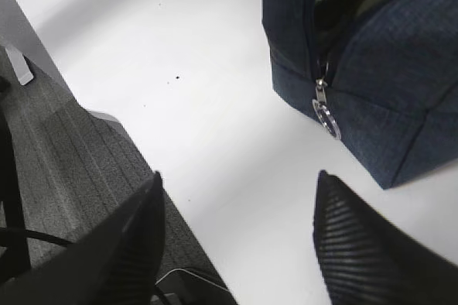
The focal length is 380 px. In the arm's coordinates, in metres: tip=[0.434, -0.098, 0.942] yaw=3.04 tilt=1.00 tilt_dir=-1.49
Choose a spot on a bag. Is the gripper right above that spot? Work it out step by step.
Bag: at (385, 66)
Where the gripper would land: (304, 279)
Gap right in the picture ≈ 0.063 m
Gap up in the picture ≈ 0.075 m
Picture right, in the arm's axes = (cos(yaw), sin(yaw)) = (cos(3.04), sin(3.04)) = (-0.995, 0.101)
Picture up, in the arm's axes = (-sin(yaw), cos(yaw)) = (-0.101, -0.995)
Move = gap right × picture right + gap up × picture up = 0.063 × (-0.995, 0.101) + 0.075 × (-0.101, -0.995) = (-0.070, -0.068) m
New position = tip + move = (0.434, -0.098) + (-0.070, -0.068) = (0.364, -0.166) m
Distance to move = √((-0.070)² + (-0.068)²) = 0.098 m
Lined up (within 0.02 m)? 0.098 ≥ 0.02, so no
